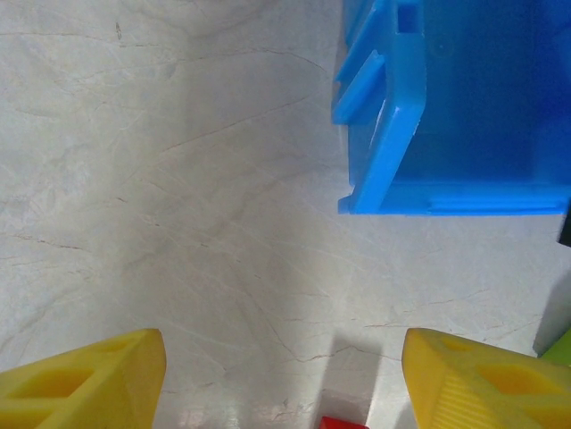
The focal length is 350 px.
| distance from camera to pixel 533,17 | 23.6 cm |
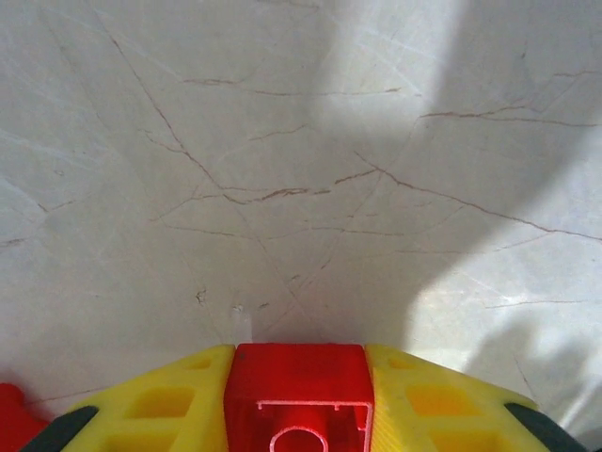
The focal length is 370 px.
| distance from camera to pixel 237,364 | 8.3 cm |
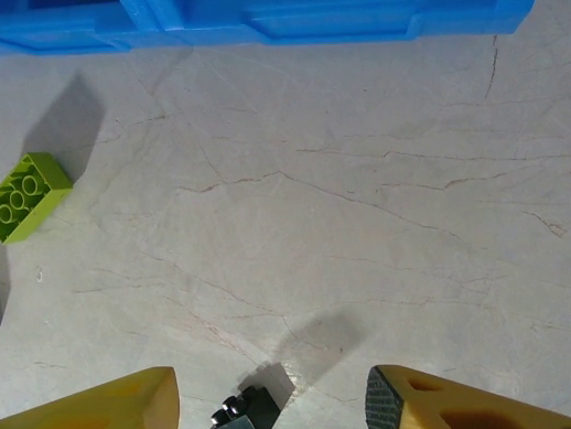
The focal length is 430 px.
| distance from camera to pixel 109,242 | 29.3 cm |
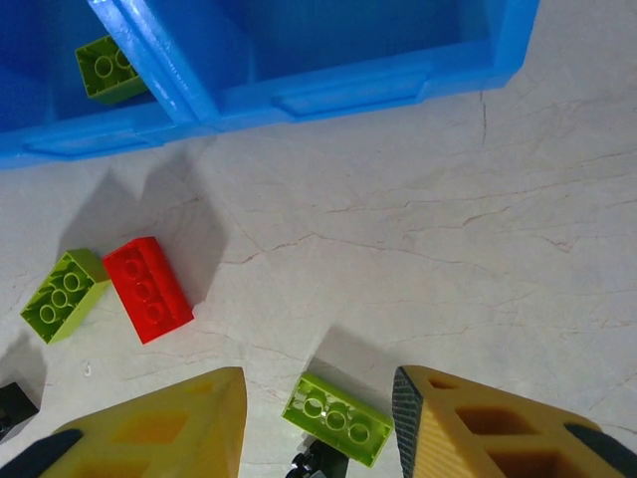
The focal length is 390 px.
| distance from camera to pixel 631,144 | 20.7 cm |
